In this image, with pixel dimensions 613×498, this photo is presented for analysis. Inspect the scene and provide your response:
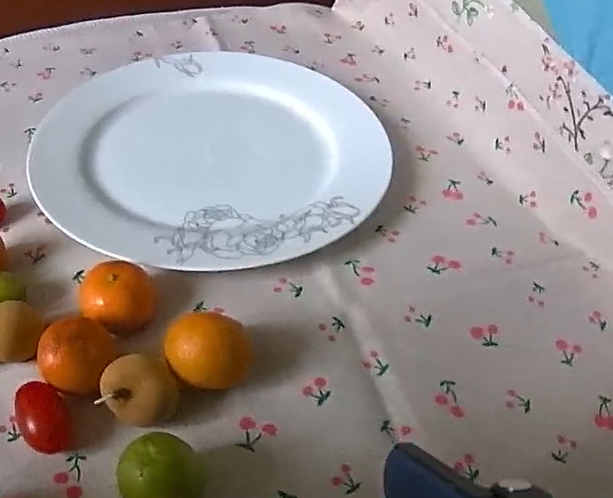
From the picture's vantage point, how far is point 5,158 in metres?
0.329

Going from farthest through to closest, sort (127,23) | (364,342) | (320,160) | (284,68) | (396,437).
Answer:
1. (127,23)
2. (284,68)
3. (320,160)
4. (364,342)
5. (396,437)

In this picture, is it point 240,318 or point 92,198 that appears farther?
point 92,198

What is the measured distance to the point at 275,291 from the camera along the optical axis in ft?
0.907

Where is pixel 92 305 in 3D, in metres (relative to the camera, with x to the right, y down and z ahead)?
(-0.088, 0.023, 0.238)

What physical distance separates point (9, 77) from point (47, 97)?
49 millimetres

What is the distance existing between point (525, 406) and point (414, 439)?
2.17 inches

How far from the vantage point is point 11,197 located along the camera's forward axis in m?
0.306

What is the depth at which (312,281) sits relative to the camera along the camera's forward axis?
11.16 inches

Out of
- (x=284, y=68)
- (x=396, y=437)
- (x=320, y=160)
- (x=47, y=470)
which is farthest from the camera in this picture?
(x=284, y=68)

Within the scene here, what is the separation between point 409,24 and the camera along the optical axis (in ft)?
1.429

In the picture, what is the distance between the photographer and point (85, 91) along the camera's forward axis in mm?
363

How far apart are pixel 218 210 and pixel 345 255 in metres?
0.068

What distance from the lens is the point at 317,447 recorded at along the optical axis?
0.723 feet

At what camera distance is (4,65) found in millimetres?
407

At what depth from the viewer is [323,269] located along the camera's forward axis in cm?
29.0

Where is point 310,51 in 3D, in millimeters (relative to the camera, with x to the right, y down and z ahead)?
(7, -152, 453)

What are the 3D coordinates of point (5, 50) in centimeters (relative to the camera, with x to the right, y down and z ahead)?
(-23.2, -16.5, 42.2)

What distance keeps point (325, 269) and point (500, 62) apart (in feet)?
0.608

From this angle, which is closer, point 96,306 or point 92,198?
point 96,306

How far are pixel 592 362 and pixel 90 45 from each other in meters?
0.406

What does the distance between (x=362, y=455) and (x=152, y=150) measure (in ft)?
0.690

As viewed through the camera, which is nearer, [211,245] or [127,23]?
[211,245]
